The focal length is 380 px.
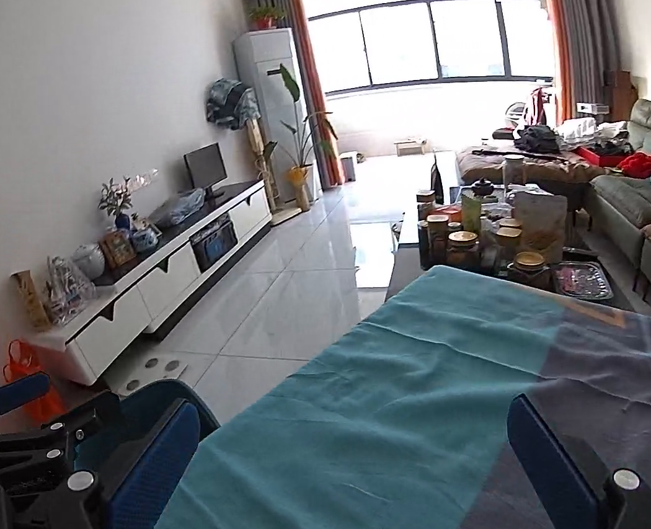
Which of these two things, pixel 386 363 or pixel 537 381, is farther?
pixel 386 363

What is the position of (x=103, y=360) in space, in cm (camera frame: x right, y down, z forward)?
(-102.5, 41.3, 148.9)

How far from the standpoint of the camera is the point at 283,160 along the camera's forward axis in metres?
3.479

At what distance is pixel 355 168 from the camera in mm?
4197

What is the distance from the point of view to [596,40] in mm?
2479

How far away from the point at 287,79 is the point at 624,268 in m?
3.038

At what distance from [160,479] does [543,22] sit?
555.8 cm

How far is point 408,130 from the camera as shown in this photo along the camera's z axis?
484.8 cm

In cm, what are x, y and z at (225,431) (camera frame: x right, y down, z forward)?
(-8.4, 13.5, 28.4)

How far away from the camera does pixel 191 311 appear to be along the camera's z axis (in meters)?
2.098

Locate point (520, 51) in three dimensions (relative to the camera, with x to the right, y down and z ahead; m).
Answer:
(2.464, -2.869, 3.940)

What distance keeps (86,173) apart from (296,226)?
68.12 inches

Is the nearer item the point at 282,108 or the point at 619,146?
the point at 619,146

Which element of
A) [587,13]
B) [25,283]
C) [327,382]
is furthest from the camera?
[587,13]

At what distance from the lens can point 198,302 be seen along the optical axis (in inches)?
86.18

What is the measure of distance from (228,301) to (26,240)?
3.951 ft

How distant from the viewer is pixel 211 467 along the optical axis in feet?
0.817

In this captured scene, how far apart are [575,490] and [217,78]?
3620 millimetres

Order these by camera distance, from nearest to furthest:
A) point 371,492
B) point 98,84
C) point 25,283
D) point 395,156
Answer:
point 371,492
point 25,283
point 98,84
point 395,156

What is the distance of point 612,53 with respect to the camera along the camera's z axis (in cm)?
248.5

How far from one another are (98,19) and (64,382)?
2156 mm

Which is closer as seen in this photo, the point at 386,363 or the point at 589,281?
the point at 386,363

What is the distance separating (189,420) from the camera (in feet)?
0.328
